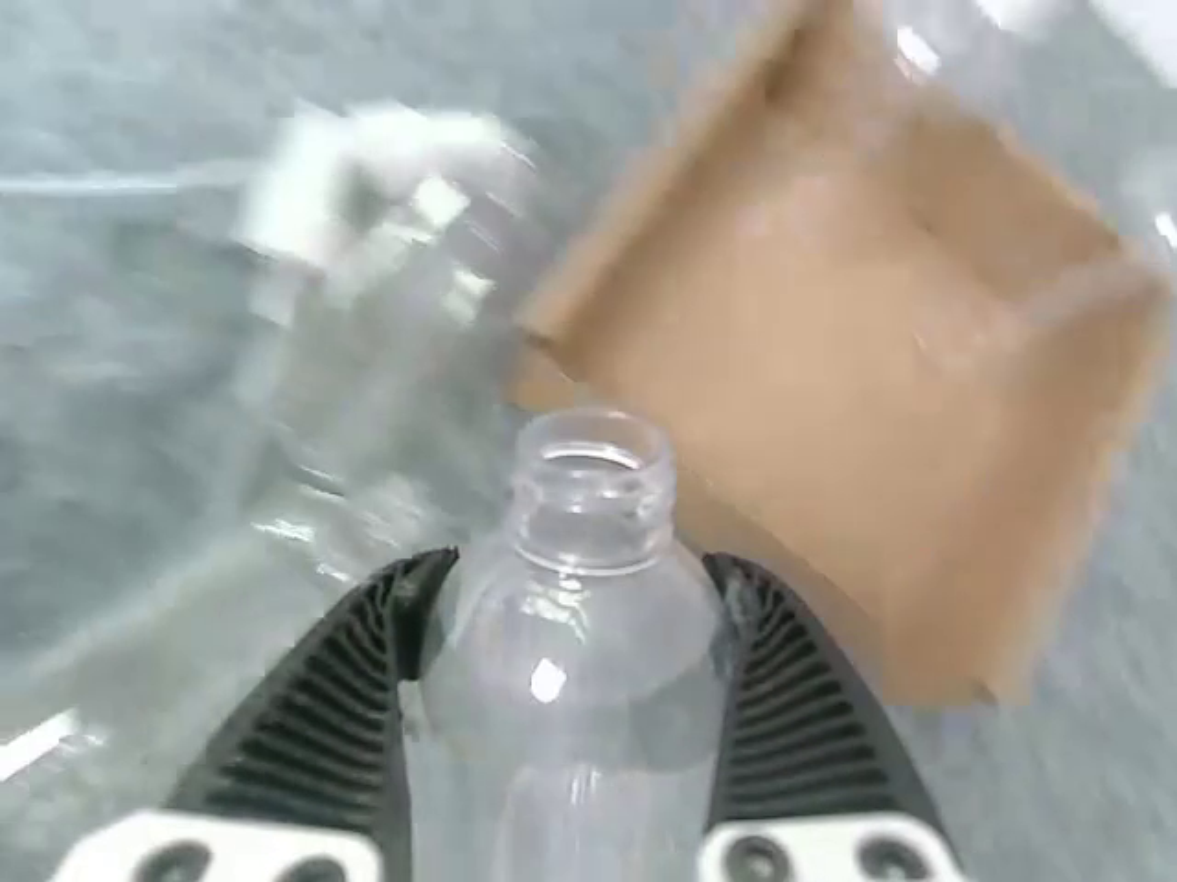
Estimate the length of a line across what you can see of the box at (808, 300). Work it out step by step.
Actual size ≈ 17.3 cm
Opposite edges: (642, 167), (1091, 527)
Size in pixels = √((1091 − 642)² + (527 − 167)²) = 576 px
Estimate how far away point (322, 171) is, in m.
0.242
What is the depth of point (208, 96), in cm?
25.5
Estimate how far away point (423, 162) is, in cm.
26.5
